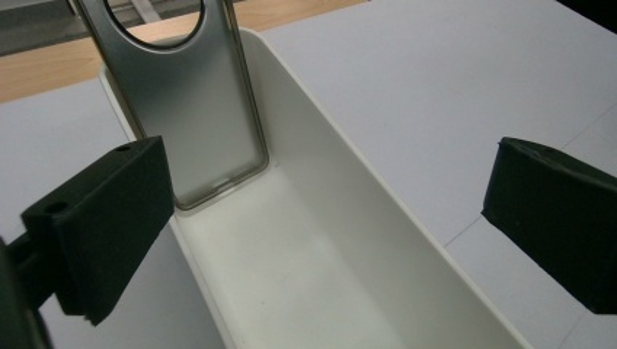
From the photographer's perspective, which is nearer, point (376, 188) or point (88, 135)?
point (376, 188)

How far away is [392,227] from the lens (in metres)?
0.159

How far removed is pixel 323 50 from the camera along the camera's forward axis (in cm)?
35.9

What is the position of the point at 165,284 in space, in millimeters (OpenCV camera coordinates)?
(-93, 71, 203)

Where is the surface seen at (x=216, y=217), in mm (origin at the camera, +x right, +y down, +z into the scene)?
(-67, 31, 230)

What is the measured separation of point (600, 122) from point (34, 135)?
21.95 inches

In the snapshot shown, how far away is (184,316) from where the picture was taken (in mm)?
194

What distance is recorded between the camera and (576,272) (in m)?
0.068

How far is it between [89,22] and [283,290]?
18.4 cm

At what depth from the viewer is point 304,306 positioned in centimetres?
20.3

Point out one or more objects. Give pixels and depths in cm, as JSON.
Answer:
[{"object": "bin", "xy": [306, 277], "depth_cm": 21.4}, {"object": "plate", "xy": [191, 124], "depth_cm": 20.9}]

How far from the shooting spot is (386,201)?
154 millimetres

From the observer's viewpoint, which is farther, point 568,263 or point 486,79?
point 486,79

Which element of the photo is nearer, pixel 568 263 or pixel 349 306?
pixel 568 263

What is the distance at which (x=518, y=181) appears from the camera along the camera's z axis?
7.8 centimetres

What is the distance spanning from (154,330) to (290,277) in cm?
8.7

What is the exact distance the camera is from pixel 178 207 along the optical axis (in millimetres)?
224

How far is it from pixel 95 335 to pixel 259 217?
0.392 ft
